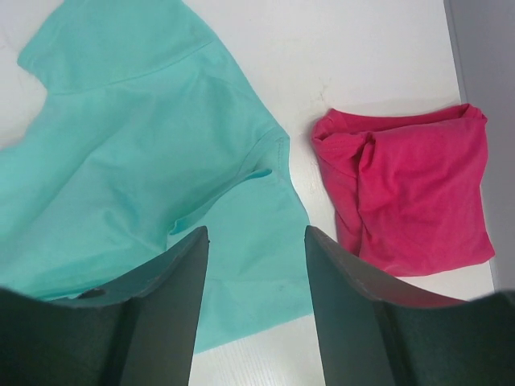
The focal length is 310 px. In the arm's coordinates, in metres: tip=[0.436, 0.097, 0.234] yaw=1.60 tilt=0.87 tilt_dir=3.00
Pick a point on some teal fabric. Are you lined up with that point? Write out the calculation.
Teal fabric: at (153, 142)
Going straight down, the gripper lands at: (222, 205)
Gap right in the picture ~ -0.074 m
Gap up in the picture ~ 0.069 m
Picture right, in the arm's axes = (cos(yaw), sin(yaw)) = (cos(1.60), sin(1.60)) = (-0.029, 1.000)
Picture up, in the arm's axes = (-sin(yaw), cos(yaw)) = (-1.000, -0.029)
Move = gap right * picture right + gap up * picture up = -0.074 * (-0.029, 1.000) + 0.069 * (-1.000, -0.029) = (-0.067, -0.076) m
New position = tip + move = (0.436, 0.097) + (-0.067, -0.076) = (0.369, 0.021) m
Length of the move = sqrt((-0.067)**2 + (-0.076)**2) = 0.101 m
Lined up (within 0.02 m)? 0.101 >= 0.02, so no
